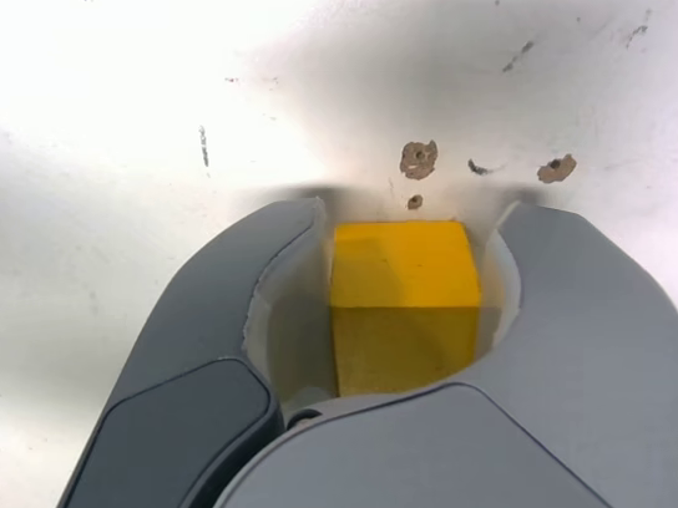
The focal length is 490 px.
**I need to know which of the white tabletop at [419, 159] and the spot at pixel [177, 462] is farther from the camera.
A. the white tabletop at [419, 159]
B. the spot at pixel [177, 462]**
A

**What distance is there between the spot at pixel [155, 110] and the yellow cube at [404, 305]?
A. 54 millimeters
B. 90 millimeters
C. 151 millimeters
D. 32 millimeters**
B

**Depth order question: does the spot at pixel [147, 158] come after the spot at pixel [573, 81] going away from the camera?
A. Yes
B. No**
A

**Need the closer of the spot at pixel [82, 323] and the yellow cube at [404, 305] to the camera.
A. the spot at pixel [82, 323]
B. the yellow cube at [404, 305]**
B

